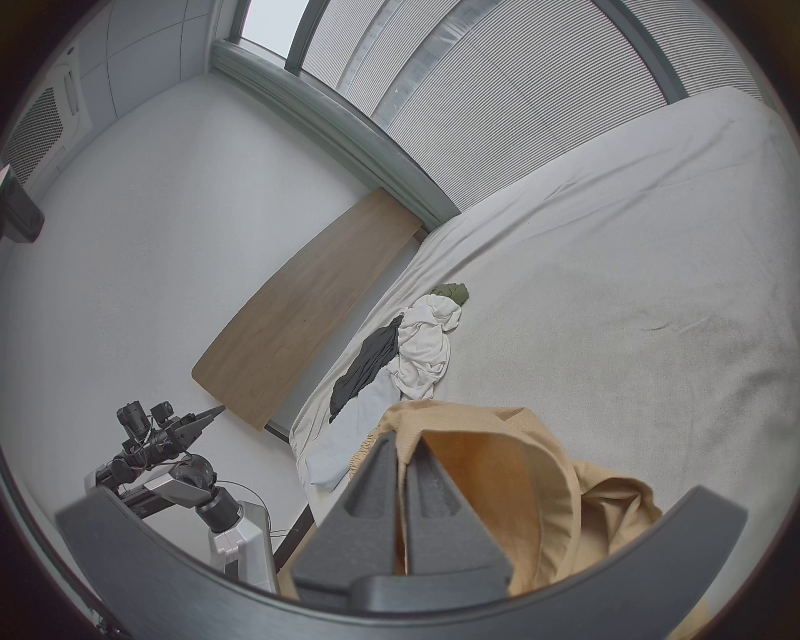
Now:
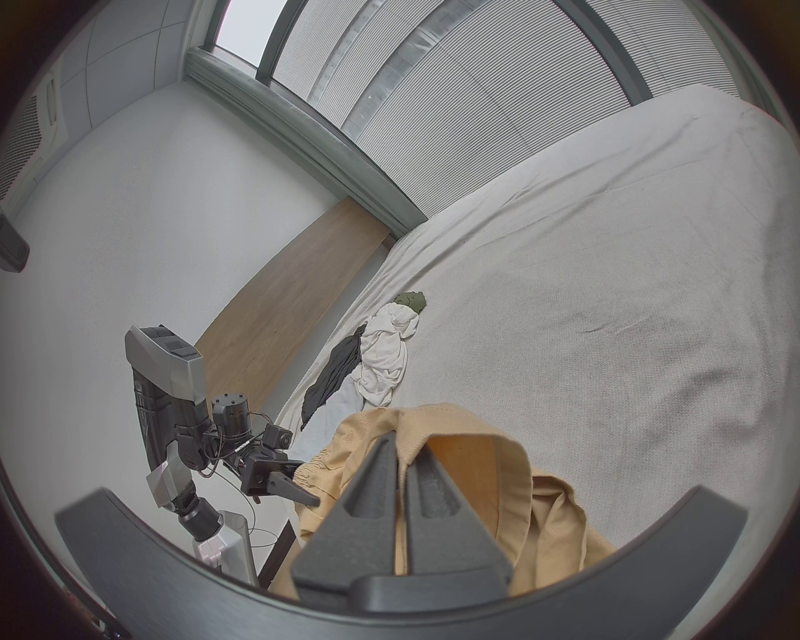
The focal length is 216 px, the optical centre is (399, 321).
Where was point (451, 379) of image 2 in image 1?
[504, 376]
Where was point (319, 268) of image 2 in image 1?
[350, 259]
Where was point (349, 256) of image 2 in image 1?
[381, 248]
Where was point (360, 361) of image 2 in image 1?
[397, 353]
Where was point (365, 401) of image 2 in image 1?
[403, 395]
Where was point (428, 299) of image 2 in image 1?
[471, 291]
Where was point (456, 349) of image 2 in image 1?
[508, 344]
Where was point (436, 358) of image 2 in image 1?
[485, 353]
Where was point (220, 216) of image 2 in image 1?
[251, 204]
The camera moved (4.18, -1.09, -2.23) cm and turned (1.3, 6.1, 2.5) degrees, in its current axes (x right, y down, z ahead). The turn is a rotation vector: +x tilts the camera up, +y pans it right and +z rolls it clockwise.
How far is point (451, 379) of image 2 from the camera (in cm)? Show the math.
In image 1: (504, 376)
Lens distortion: too large to triangulate
Depth ≈ 31.7 cm
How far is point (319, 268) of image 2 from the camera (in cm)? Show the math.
In image 1: (350, 259)
Lens distortion: small
Corrected for the turn = (350, 259) rotated by (-1.3, -6.1, -2.5) degrees = (323, 265)
Shift in x = 323 - 319 = 4 px, too small to triangulate
Depth ≈ 110.5 cm
